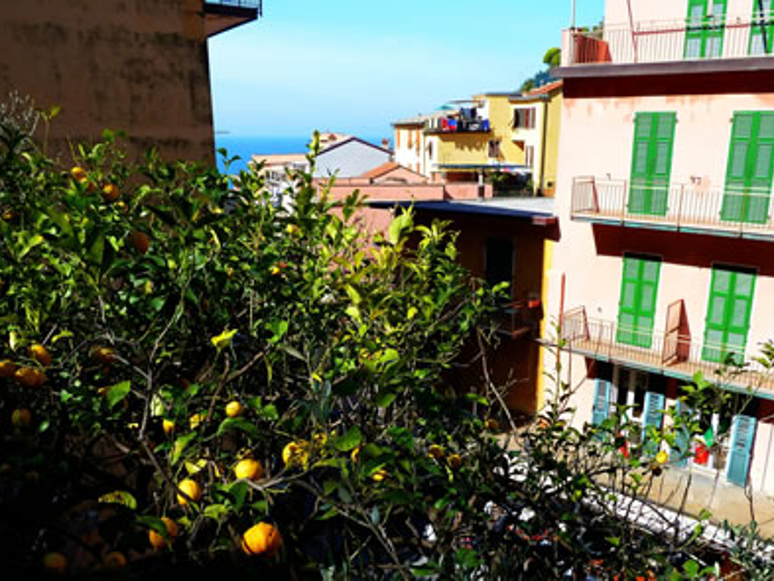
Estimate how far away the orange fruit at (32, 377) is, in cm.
249.2
